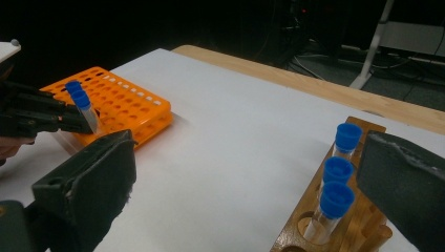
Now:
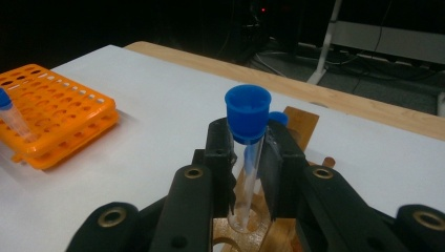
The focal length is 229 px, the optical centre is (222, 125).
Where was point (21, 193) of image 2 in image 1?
hidden
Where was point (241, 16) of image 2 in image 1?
[282, 18]
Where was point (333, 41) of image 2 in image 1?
[381, 43]
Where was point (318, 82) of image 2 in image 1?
[362, 87]
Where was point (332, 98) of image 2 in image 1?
[388, 107]
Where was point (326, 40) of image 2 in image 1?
[374, 42]
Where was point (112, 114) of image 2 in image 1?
[167, 116]
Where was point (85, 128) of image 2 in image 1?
[144, 128]
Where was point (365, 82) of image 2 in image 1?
[418, 88]
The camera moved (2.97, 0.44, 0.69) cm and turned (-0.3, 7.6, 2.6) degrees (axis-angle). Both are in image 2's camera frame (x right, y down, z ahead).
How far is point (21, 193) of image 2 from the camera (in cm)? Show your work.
In image 1: hidden, so can't triangulate
Estimated depth ≈ 26.9 cm
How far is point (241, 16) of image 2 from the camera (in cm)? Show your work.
In image 1: (282, 18)
Lens distortion: small
With the camera's turn undone = (282, 18) rotated by (0.3, -7.6, -2.6) degrees = (246, 17)
Parallax in x = 246 - 241 = 5 px, too small to triangulate
Estimated depth ≈ 150.6 cm
